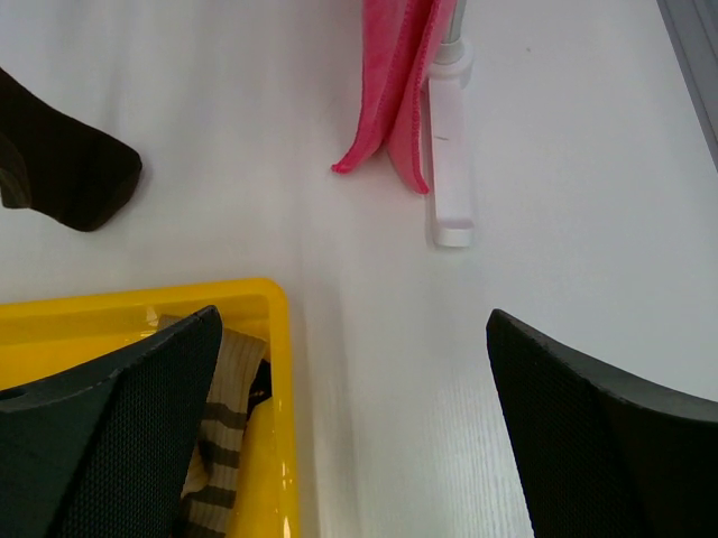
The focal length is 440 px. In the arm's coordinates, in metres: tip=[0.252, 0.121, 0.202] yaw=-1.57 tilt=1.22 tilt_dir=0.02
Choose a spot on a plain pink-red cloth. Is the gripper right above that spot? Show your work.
Plain pink-red cloth: pixel (405, 30)
Where the gripper would land: (368, 379)
Error right in the image ≈ 0.024 m
Error up in the image ≈ 0.166 m
Image right, in the arm's axes = (cos(yaw), sin(yaw)) = (cos(-1.57), sin(-1.57)) = (0.001, -1.000)
Image up, in the arm's axes = (-sin(yaw), cos(yaw)) = (1.000, 0.001)
Move = error right × image right + error up × image up = 0.024 × (0.001, -1.000) + 0.166 × (1.000, 0.001) = (0.166, -0.024) m
Goal = tip + move = (0.252, 0.121) + (0.166, -0.024) = (0.418, 0.097) m
Length of the move = √(0.166² + (-0.024)²) = 0.168 m
Lined up (within 0.02 m)? 0.168 ≥ 0.02, so no
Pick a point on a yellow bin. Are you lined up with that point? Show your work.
Yellow bin: pixel (48, 336)
Where the gripper would land: (368, 379)
Error right in the image ≈ -0.239 m
Error up in the image ≈ 0.027 m
Image right, in the arm's axes = (cos(yaw), sin(yaw)) = (cos(-1.57), sin(-1.57)) = (0.001, -1.000)
Image up, in the arm's axes = (-sin(yaw), cos(yaw)) = (1.000, 0.001)
Move = error right × image right + error up × image up = -0.239 × (0.001, -1.000) + 0.027 × (1.000, 0.001) = (0.027, 0.239) m
Goal = tip + move = (0.252, 0.121) + (0.027, 0.239) = (0.279, 0.360) m
Length of the move = √(0.027² + 0.239²) = 0.241 m
Lined up (within 0.02 m)? 0.241 ≥ 0.02, so no
